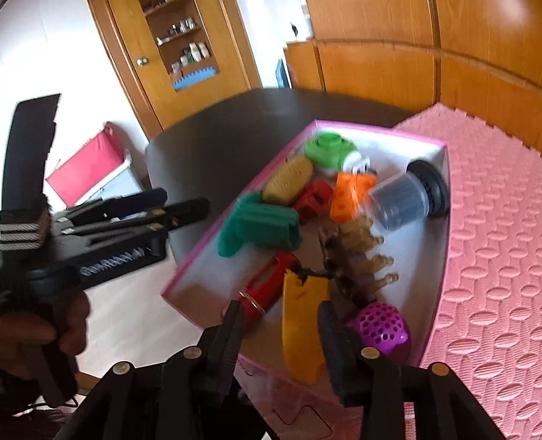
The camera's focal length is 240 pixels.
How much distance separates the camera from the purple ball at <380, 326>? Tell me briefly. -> Looks like 0.109 m.
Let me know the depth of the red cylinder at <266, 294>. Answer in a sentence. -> The depth is 0.171 m.
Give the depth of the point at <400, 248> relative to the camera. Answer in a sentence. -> The camera is 0.184 m from the point at <400, 248>.
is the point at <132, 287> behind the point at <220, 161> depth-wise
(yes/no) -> Yes.
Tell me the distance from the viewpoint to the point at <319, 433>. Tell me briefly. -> Somewhere near 0.105 m.
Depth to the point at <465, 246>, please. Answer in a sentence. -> It's roughly 0.170 m from the lens.
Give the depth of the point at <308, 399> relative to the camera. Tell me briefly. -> Maybe 0.124 m.
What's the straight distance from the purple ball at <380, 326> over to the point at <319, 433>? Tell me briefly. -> Straight line: 0.083 m.
